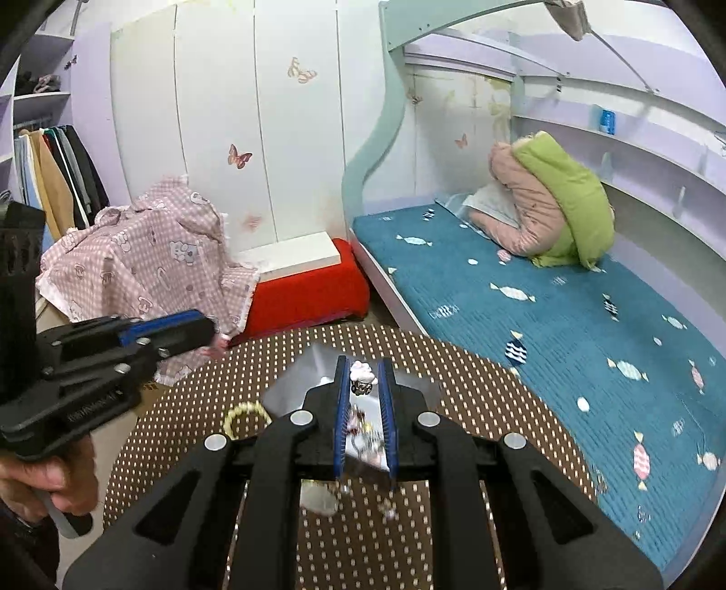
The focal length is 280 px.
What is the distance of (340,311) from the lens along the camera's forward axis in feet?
4.464

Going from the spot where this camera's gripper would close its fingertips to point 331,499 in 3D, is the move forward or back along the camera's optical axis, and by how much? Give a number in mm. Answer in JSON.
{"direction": "forward", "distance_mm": 75}

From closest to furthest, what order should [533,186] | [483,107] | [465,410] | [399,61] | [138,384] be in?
[138,384] → [465,410] → [533,186] → [399,61] → [483,107]

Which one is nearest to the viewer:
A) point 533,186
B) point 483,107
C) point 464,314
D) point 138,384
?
point 138,384

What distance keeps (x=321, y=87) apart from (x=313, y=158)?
372 millimetres

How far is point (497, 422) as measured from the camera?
26.0 centimetres

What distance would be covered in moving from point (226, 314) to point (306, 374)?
957 millimetres

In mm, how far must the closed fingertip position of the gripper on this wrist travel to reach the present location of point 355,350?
243

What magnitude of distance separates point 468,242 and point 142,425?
4.219 ft

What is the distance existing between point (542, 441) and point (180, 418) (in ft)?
1.421

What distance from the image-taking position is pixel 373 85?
1103 mm

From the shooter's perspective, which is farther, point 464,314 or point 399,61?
point 399,61

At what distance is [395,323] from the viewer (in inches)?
55.65

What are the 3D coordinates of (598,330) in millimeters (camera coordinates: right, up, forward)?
(788, -115, 681)

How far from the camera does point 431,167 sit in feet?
4.718

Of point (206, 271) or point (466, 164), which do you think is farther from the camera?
point (466, 164)

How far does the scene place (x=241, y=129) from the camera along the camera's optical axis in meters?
1.059

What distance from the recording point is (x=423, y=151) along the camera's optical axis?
1374 millimetres

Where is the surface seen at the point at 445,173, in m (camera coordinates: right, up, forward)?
(0.488, 0.716, 1.479)

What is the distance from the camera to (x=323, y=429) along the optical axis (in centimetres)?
7.3

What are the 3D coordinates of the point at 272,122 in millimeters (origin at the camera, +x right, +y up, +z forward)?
(-422, 814, 1086)

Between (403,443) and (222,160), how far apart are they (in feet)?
4.664

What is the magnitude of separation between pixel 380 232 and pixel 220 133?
0.925 m

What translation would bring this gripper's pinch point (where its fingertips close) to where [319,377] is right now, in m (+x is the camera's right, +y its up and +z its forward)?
(-0.042, -0.042, 0.130)

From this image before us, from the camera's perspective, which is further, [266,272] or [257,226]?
[257,226]

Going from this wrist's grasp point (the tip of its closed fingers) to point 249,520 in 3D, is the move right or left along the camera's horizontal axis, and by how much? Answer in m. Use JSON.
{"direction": "left", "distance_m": 0.023}

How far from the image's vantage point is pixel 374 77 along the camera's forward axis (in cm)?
108.0
